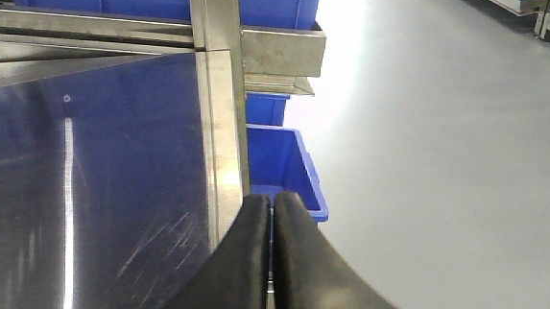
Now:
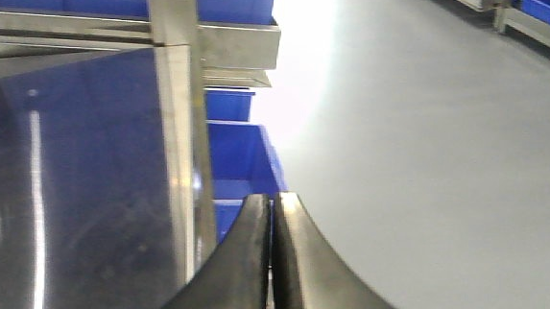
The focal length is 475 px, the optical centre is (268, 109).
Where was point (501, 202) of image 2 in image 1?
[543, 217]
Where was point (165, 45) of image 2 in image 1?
[206, 50]
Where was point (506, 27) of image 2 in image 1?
[547, 32]
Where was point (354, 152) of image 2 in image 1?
[387, 158]
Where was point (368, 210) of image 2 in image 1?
[401, 220]
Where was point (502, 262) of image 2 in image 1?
[544, 281]
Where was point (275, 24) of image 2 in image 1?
[319, 29]
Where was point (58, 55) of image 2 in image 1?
[97, 57]
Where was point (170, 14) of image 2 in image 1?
[212, 18]
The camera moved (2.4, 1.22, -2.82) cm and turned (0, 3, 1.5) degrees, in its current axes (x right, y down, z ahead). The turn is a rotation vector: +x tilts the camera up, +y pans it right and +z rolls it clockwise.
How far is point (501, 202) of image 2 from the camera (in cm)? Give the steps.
Match in image 1: (543, 217)
Lens distortion: small
Without the rotation = (543, 217) rotated by (0, -3, -1.5) degrees = (513, 207)
Parallax in x = 513 − 501 = 12 px
Pixels from centre = 513 − 268 = 245 px
Depth = (focal length × move right − pixels from centre × move ahead) / parallax = (475 × 2.4 − 245 × (-2.82)) / 12 = (1140 − (-690.9)) / 12 = 1830.9 / 12 = 152.6 cm
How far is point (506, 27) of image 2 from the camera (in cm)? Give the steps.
Match in image 1: (547, 32)
Lens distortion: small
Without the rotation = (547, 32) rotated by (0, -3, -1.5) degrees = (512, 27)
Parallax in x = 512 − 506 = 6 px, too small to triangulate
Depth ≈ 299.1 cm
